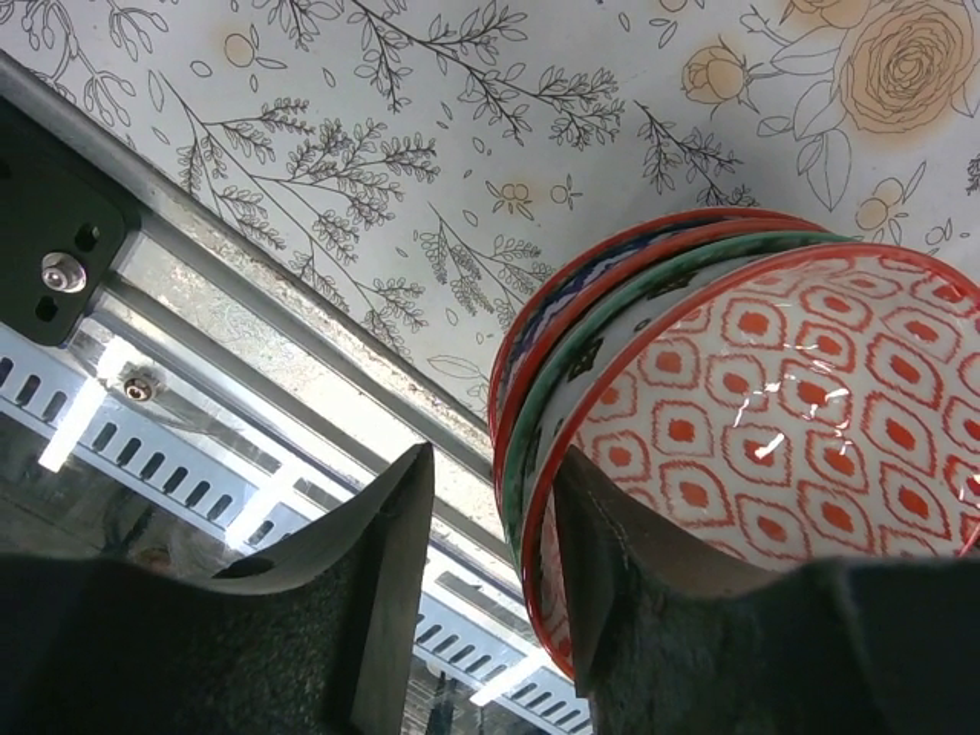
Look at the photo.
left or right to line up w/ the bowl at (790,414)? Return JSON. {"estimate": "right"}
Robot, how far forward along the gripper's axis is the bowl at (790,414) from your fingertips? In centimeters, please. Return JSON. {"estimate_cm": 2.2}
